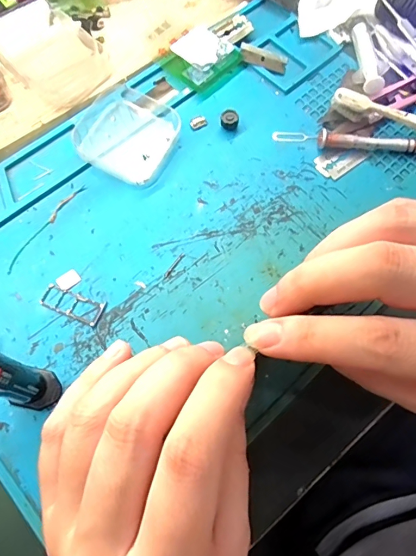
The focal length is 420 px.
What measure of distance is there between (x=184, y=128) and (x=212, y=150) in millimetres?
27

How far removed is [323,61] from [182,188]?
165 millimetres

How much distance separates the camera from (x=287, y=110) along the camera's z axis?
0.32 meters

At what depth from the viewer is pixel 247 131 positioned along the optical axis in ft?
1.03

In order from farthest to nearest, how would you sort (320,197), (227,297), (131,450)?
(320,197) > (227,297) > (131,450)

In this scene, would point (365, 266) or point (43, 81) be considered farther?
point (43, 81)

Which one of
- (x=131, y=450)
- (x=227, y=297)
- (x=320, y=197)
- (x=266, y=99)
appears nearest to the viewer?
(x=131, y=450)

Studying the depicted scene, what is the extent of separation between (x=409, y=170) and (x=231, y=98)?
0.14 meters

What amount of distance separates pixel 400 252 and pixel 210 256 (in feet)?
0.48

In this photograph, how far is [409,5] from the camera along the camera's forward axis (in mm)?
324

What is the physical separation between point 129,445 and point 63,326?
139 millimetres

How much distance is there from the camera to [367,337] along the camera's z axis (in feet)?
0.47

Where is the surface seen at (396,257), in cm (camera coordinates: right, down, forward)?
(6.4, -0.7, 14.2)

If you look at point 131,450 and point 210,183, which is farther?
point 210,183

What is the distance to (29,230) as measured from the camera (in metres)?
0.28

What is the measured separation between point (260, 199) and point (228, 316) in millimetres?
88

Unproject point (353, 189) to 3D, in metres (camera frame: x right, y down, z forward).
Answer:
(0.103, -0.063, 0.295)

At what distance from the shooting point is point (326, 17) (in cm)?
34.6

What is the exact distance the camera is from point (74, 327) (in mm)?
254

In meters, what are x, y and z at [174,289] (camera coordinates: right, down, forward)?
(-0.021, 0.008, 0.265)

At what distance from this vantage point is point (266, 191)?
0.963 ft

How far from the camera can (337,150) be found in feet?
1.00

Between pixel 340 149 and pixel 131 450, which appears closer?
pixel 131 450
